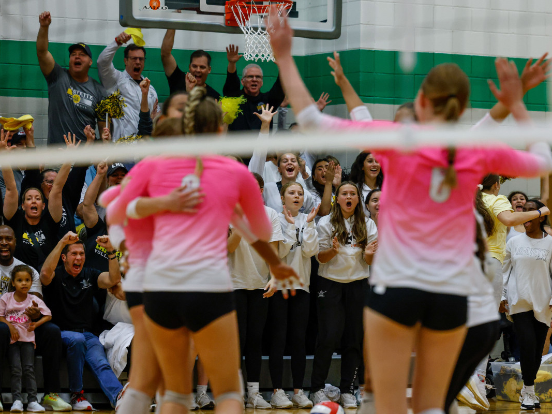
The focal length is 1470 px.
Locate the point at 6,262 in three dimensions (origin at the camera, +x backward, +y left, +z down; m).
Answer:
(-13.77, 2.53, 0.52)

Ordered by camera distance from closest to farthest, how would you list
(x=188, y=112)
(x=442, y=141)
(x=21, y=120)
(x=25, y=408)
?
1. (x=442, y=141)
2. (x=188, y=112)
3. (x=25, y=408)
4. (x=21, y=120)

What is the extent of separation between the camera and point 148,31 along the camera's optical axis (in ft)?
66.7

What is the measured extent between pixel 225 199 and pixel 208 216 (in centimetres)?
14

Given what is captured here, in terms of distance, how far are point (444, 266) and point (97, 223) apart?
992 centimetres

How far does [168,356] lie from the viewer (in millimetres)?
6240

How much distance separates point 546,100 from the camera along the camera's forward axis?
70.2ft

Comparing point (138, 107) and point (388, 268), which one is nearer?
point (388, 268)

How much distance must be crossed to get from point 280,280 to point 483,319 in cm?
111

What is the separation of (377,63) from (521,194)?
383cm

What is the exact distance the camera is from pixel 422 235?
5.55 meters

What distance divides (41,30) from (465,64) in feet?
21.4

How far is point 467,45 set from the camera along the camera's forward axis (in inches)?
811

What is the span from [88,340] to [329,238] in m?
2.56

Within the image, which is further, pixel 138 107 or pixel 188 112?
pixel 138 107

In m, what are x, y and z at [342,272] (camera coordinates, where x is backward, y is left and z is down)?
(-14.31, -0.65, 0.64)

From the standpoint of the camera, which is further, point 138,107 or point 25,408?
point 138,107

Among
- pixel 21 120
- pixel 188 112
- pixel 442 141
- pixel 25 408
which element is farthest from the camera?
pixel 21 120

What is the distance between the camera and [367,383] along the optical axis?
7.33 m

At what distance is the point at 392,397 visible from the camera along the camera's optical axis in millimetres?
5530

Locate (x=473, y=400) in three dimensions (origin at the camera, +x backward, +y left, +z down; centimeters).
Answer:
(-1378, -186, 182)

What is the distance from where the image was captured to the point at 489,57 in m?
20.7

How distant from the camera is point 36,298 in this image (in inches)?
534
